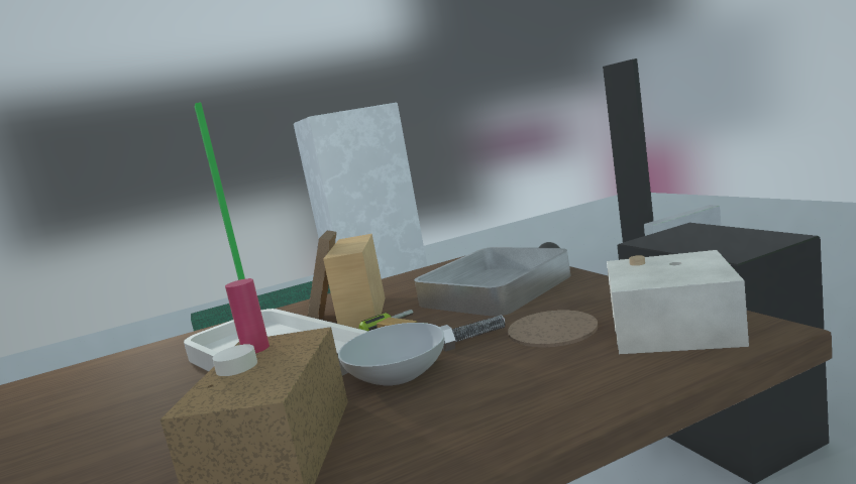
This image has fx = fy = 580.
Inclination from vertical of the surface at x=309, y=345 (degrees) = 90 degrees
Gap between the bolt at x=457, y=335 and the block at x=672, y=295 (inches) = 4.7 inches
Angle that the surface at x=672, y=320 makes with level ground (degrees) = 90 degrees
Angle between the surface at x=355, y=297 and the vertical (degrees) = 0 degrees
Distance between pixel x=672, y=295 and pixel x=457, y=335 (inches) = 9.2 inches
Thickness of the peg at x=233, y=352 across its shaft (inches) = 1.4 inches
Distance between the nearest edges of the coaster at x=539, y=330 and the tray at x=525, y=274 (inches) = 1.4 inches
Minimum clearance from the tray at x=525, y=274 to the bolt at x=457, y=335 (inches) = 1.9 inches
